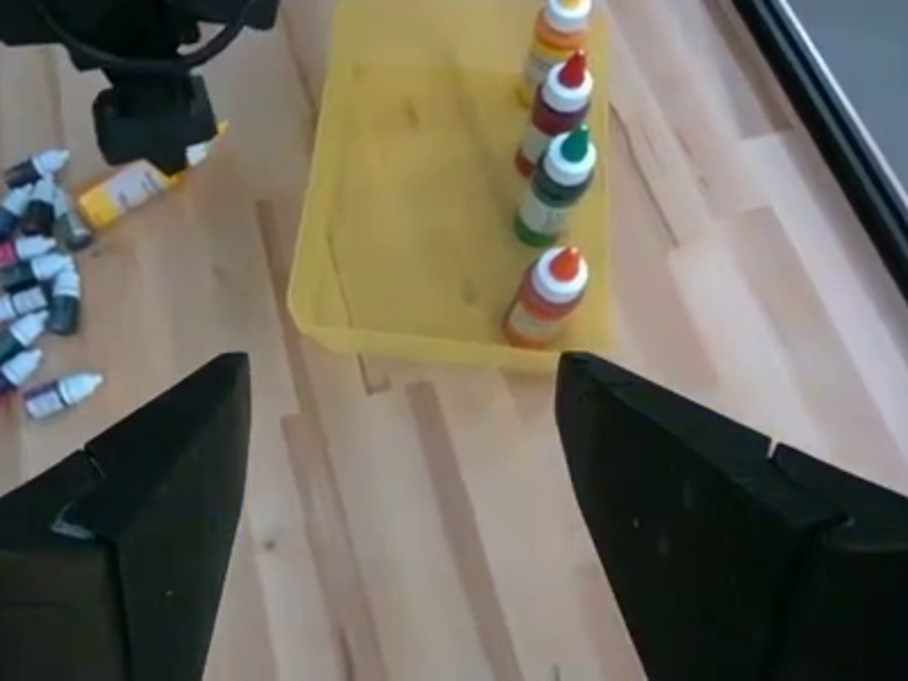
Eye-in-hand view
Query: I need the white cap at (x=21, y=365) at the yellow tray at (x=410, y=260). Do I move it left or right in the picture?
Result: right
Query: which way does the white cap at (x=21, y=365) move in the image to get to the yellow tray at (x=410, y=260), up or down?
Result: up
